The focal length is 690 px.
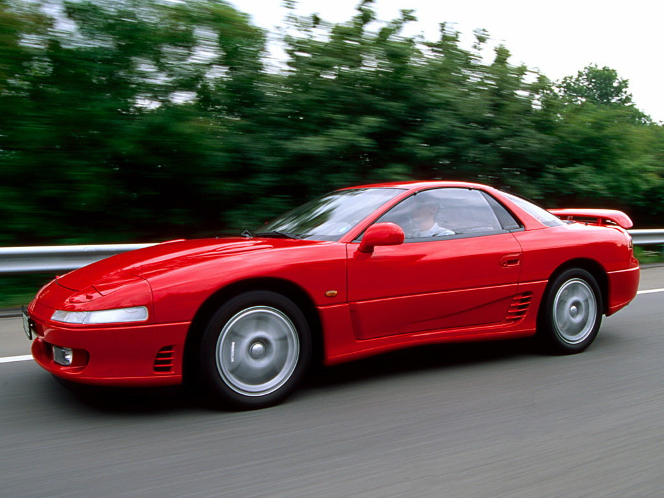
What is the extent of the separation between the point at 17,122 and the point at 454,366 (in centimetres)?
599

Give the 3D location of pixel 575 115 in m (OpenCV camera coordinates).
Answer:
(4.81, -2.63, 13.55)

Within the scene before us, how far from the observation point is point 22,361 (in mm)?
4848

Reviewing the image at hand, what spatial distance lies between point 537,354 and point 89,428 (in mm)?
3336

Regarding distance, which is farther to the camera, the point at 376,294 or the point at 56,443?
the point at 376,294

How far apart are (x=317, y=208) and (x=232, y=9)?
18.0 feet

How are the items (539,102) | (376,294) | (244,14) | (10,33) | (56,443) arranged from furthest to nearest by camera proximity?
(539,102), (244,14), (10,33), (376,294), (56,443)

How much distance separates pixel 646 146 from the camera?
1484cm

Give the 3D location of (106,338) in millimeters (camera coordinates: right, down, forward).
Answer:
(-1147, 457, 3496)

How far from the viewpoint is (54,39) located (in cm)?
838

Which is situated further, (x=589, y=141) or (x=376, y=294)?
(x=589, y=141)

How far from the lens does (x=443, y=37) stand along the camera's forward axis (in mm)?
11688

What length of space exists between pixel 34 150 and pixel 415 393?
5.97m

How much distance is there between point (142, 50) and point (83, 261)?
3185mm

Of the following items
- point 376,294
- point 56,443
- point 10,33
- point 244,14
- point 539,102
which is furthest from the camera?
point 539,102

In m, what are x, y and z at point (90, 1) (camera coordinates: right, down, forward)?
(-3.02, -3.09, 8.59)

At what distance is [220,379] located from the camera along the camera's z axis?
3.75m

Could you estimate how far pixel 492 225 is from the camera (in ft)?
16.5

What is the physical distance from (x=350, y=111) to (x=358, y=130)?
499mm

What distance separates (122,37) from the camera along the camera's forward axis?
8852 mm

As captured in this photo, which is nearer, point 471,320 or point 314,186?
point 471,320

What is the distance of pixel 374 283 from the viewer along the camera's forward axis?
4289 mm

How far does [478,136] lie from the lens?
1160 centimetres
